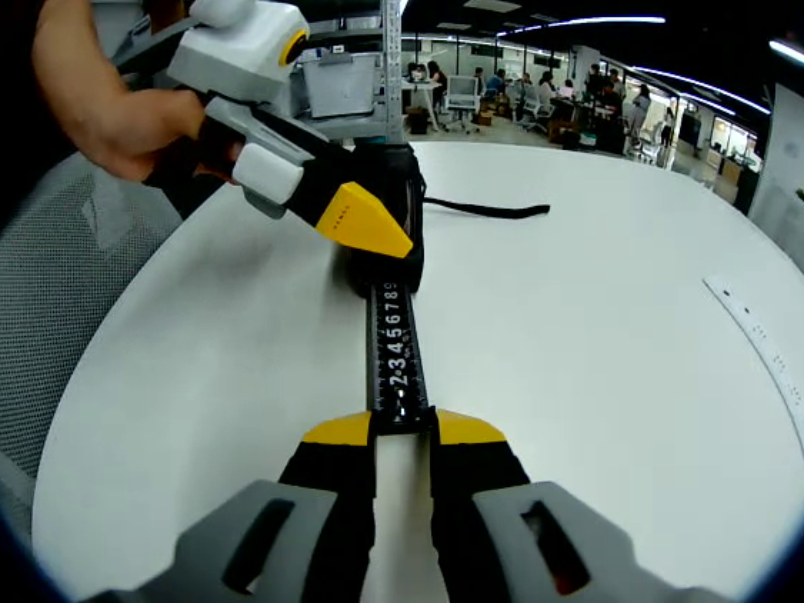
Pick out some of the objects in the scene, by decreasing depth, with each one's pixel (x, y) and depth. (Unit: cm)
white office chair: [536, 110]; 408.2 cm
white office chair: [649, 149]; 372.0 cm
white office chair: [461, 99]; 344.3 cm
gray metal shelf: [352, 36]; 161.3 cm
gray plastic storage bin: [367, 22]; 158.4 cm
gray plastic storage bin: [292, 100]; 107.7 cm
gray plastic storage bin: [337, 83]; 96.7 cm
gray metal shelf: [374, 125]; 91.7 cm

